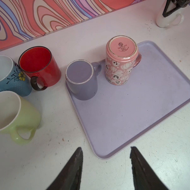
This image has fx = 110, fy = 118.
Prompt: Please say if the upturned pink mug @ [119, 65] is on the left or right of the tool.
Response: right

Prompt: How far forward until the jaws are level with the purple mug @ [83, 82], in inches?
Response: 7.4

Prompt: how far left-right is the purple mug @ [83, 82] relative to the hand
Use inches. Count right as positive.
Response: -2.1

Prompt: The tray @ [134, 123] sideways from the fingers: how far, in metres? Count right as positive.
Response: +0.086

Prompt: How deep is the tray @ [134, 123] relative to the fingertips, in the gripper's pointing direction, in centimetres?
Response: 18.1

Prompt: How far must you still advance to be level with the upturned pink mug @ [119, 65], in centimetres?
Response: 21.5

